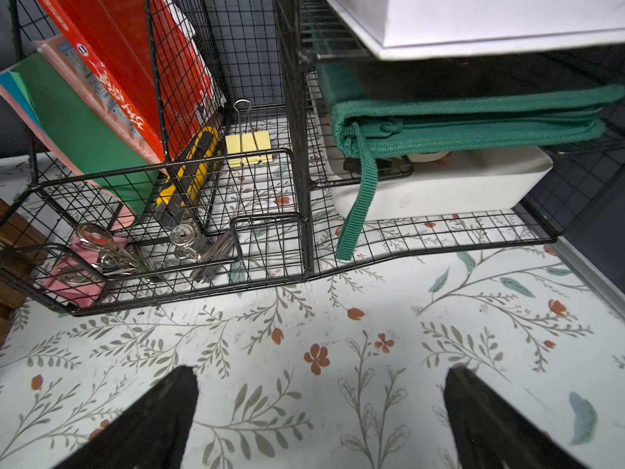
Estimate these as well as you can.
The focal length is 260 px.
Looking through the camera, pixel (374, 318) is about 0.191 m away.
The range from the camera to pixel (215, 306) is 0.204 m.
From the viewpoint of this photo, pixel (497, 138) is 0.148 m away.
